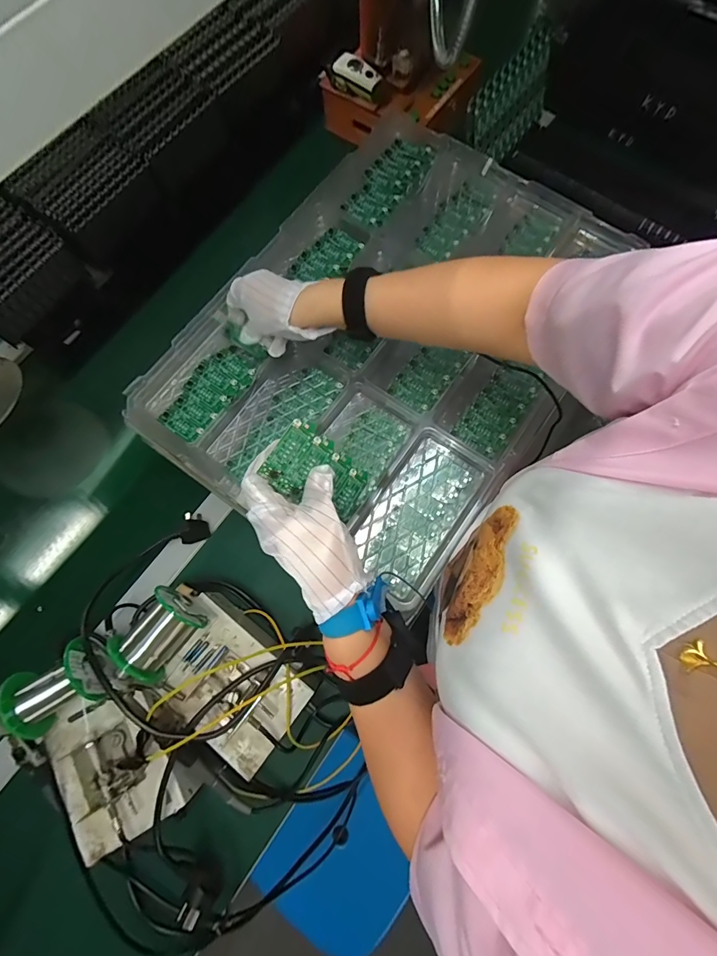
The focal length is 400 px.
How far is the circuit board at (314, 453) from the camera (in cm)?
34.1
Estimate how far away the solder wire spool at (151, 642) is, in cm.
44.4
